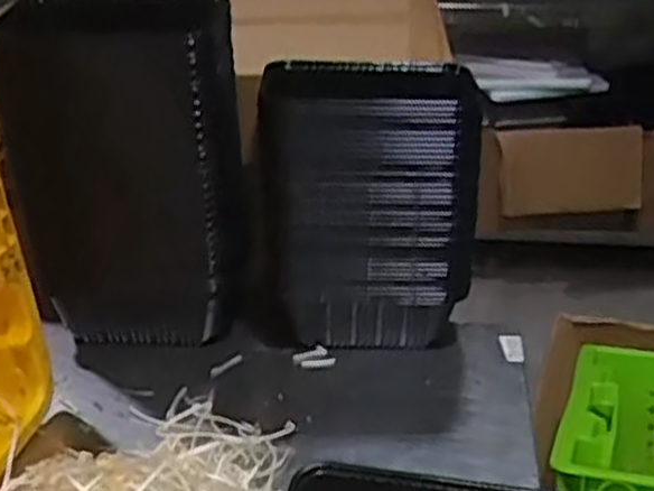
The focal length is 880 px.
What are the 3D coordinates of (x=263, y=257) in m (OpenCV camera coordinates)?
(-0.057, 0.011, 0.781)

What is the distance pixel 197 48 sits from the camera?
2.189 feet

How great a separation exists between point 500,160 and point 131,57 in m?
2.10

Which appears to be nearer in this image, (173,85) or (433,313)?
(173,85)

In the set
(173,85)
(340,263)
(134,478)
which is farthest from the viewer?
(340,263)

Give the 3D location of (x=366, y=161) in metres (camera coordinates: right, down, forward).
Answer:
(0.032, -0.068, 0.712)

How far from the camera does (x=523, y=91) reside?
2.46 metres

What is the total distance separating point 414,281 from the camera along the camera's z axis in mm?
762

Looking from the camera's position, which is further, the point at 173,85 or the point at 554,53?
the point at 554,53

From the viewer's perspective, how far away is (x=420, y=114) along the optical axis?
0.69 meters

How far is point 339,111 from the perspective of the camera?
27.71 inches

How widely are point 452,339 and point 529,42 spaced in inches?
71.20

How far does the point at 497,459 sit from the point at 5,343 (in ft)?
1.32

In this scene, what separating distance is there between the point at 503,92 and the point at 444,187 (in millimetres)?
1803

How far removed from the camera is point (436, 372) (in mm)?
787

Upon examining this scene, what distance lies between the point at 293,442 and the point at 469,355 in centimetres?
19.3

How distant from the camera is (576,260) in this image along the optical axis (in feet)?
8.32

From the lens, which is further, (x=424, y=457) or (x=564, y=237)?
(x=564, y=237)

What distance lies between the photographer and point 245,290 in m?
0.81

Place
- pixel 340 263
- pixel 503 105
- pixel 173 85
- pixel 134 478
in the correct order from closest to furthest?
pixel 134 478 → pixel 173 85 → pixel 340 263 → pixel 503 105

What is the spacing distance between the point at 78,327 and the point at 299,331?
0.21 metres

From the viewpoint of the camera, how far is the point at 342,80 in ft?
2.63

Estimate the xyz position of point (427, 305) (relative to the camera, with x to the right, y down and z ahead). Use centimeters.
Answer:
(8.8, 5.3, 77.3)
